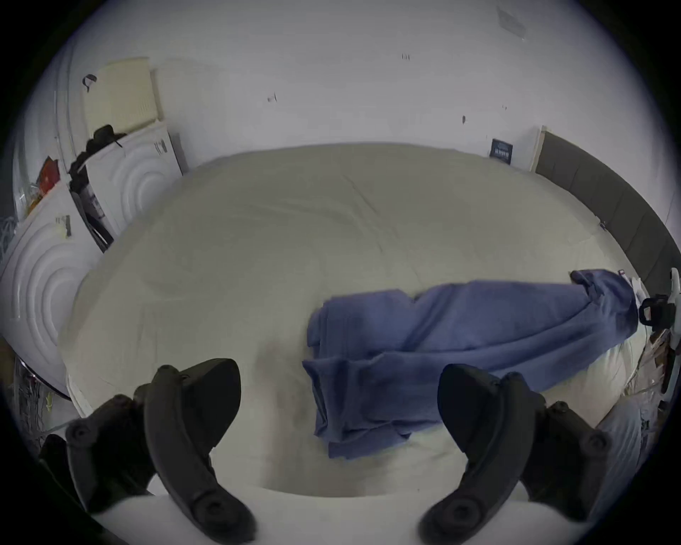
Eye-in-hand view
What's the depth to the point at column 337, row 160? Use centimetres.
56.1 centimetres

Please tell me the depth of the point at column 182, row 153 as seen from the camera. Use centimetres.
82.6 centimetres

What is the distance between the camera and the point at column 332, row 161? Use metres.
0.558 metres

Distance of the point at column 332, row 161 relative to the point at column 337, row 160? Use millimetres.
16 millimetres

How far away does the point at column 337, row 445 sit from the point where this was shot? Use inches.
4.7 inches

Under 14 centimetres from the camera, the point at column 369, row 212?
no

